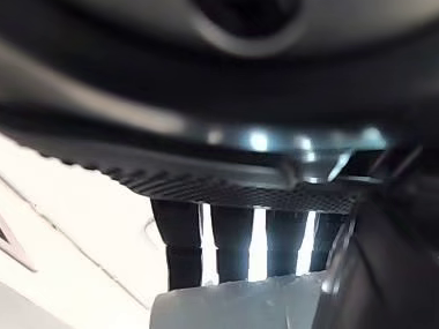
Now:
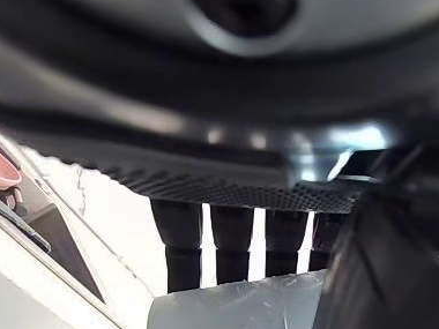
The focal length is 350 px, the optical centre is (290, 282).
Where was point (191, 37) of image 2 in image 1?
on the gripper
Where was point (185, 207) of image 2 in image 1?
on the gripper
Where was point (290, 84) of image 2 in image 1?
on the gripper
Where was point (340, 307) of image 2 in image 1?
on the gripper
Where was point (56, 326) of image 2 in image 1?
out of view
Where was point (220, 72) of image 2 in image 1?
on the gripper
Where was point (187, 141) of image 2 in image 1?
on the gripper
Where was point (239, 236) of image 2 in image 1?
on the gripper
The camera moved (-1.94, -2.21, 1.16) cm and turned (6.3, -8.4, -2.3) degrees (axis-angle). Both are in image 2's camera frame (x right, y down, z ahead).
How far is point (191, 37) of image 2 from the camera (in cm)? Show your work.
Match in image 1: it moves with the camera, so can't triangulate
Depth: about 4.2 cm
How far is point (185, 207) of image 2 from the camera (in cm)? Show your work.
Match in image 1: it moves with the camera, so can't triangulate
Depth: about 11.9 cm
